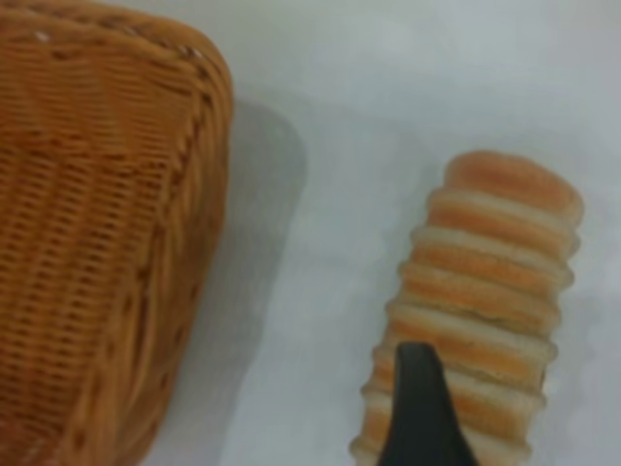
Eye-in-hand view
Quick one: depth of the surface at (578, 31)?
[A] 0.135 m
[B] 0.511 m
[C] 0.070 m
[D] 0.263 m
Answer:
D
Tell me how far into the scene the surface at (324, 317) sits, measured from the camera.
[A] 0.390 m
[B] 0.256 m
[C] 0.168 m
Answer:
B
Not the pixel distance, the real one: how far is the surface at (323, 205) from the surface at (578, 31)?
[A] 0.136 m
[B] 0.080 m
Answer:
A
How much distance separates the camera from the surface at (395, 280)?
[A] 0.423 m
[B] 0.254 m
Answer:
B
